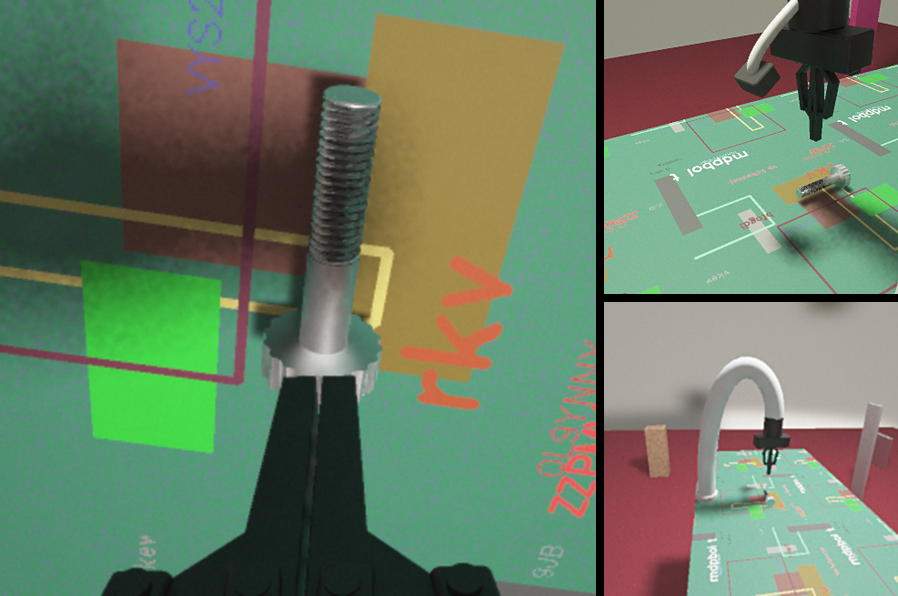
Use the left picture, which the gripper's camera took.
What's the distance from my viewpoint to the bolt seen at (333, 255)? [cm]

21.4cm

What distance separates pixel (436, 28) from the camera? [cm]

20.1cm

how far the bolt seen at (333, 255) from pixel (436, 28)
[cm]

6.9cm

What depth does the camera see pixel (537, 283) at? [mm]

240mm

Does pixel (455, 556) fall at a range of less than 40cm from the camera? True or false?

true

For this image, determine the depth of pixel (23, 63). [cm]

22.2cm

